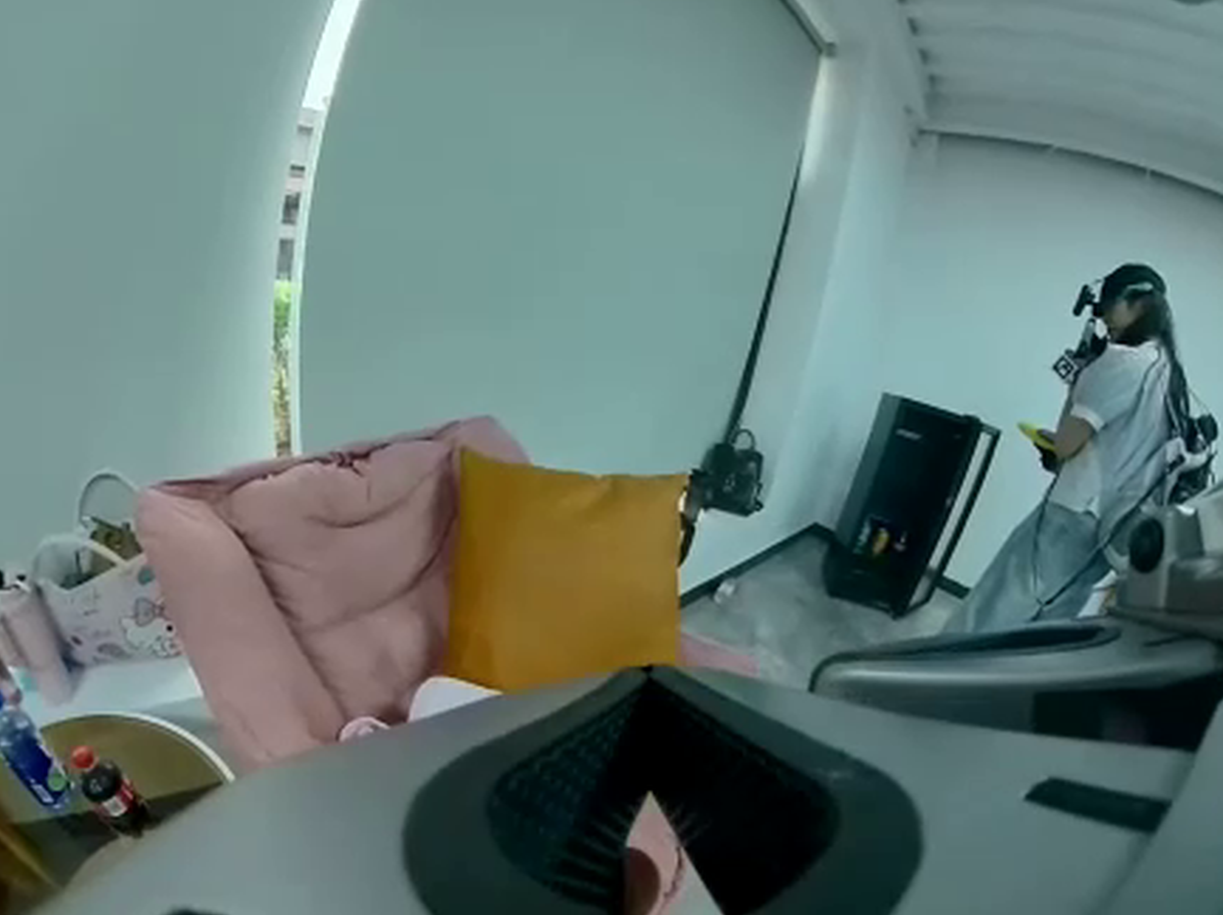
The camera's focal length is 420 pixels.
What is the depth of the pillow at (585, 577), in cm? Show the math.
Real span ≈ 34.4 cm
Endpoints: (452, 567), (677, 585)
Span in pixels = √((677 - 452)² + (585 - 567)²) = 226 px
Depth = focal length · real span / span in pixels = 420 · 34.4 / 226 = 63.9 cm
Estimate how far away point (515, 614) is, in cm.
57.5
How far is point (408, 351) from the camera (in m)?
0.786
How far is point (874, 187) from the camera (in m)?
1.618
